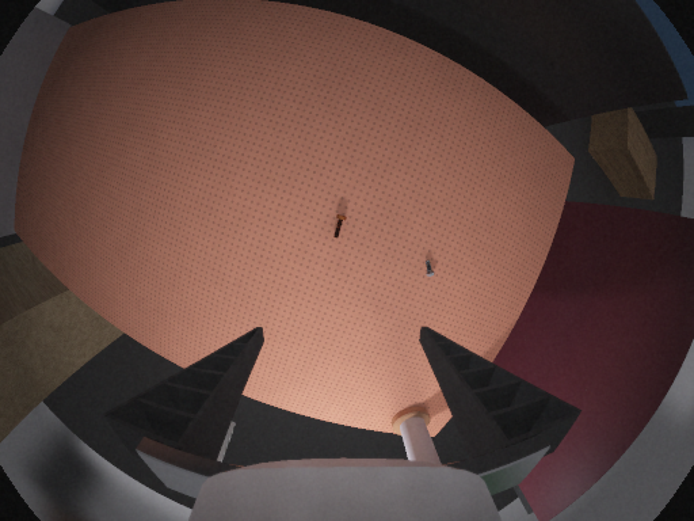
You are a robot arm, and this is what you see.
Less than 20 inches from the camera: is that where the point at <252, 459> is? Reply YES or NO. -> NO.
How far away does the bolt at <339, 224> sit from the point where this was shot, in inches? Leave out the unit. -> 14.6
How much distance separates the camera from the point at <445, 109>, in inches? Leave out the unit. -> 13.5
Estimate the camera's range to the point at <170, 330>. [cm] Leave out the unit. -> 41.0
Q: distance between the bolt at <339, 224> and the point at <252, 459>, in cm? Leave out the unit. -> 202.5
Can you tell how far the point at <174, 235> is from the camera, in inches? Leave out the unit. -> 14.5
